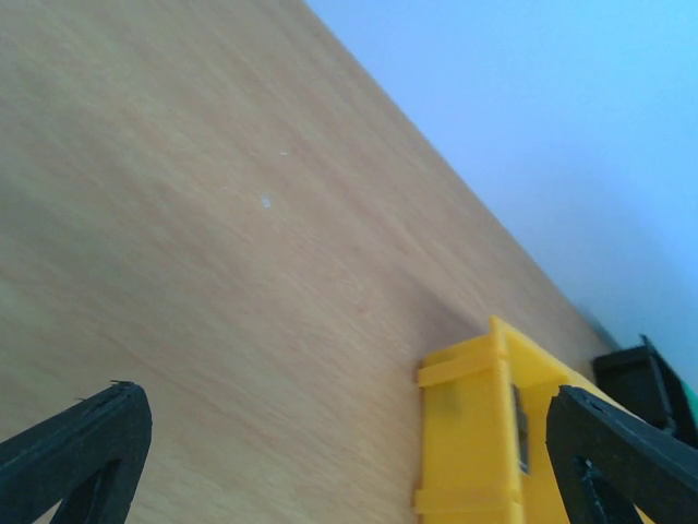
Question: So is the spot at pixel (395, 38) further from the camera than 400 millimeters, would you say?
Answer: Yes.

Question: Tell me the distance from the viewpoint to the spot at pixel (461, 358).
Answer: I'd estimate 31.8 centimeters.

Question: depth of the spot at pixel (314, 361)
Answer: I'd say 28.2 centimeters.

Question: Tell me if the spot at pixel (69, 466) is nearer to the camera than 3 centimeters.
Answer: No.

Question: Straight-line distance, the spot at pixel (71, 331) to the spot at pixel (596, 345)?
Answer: It's about 72.3 centimeters.

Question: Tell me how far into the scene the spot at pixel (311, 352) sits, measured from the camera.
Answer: That's 28.5 centimeters.

